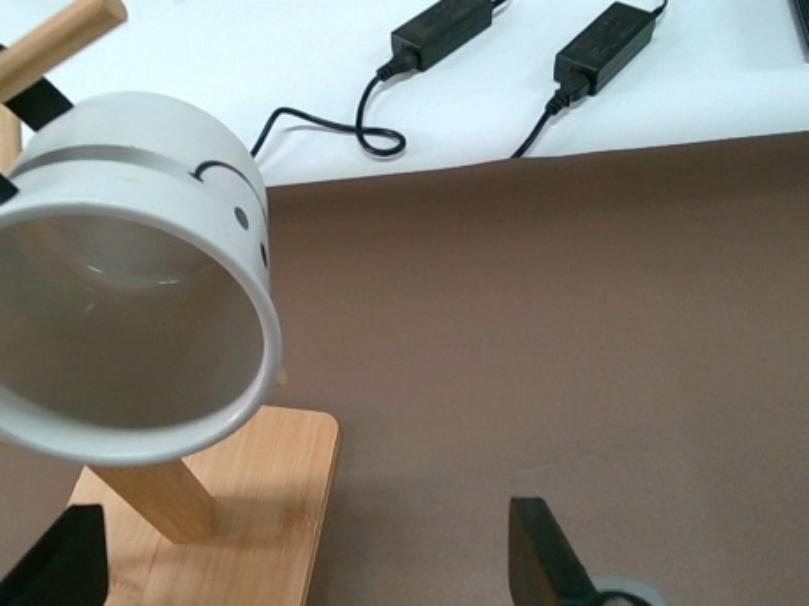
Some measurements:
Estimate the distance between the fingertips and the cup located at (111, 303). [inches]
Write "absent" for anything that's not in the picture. 4.3
